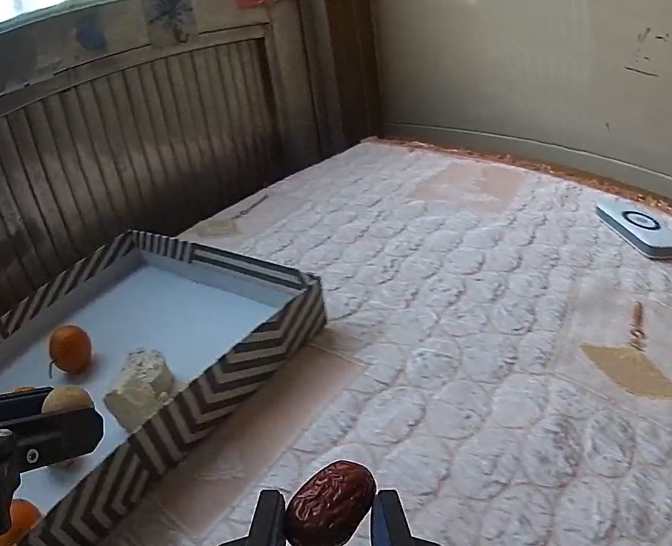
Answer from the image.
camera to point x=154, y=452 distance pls 19.2 cm
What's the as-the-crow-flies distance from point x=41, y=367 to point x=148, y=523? 18.5 cm
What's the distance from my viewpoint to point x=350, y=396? 23.6 cm
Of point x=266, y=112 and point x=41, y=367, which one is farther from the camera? point x=266, y=112
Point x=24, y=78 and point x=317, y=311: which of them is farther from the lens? point x=24, y=78
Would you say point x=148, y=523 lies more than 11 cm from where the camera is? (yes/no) yes
